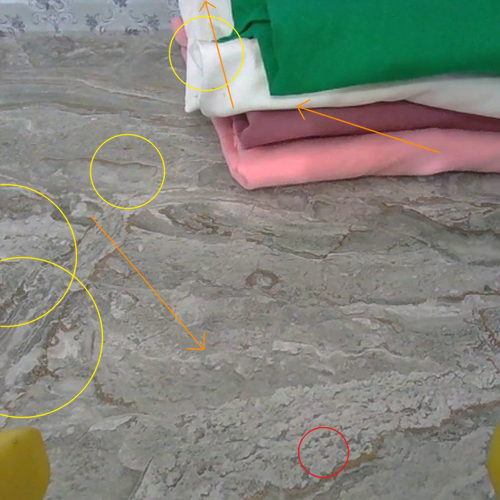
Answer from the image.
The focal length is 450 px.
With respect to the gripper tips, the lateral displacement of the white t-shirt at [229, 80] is 1.8 centimeters to the left.
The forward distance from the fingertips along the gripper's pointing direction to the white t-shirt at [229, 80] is 17.5 centimeters.
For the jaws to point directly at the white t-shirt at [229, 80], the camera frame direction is up.
